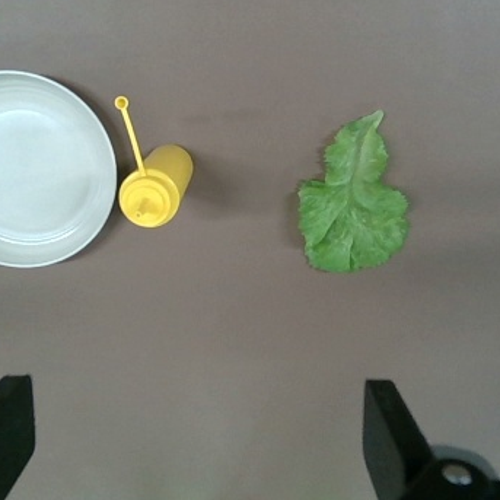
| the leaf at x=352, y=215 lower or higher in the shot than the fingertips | higher |
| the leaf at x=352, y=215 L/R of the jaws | right |
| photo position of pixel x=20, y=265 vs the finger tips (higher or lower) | higher |
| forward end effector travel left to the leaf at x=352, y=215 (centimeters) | 41.2 |
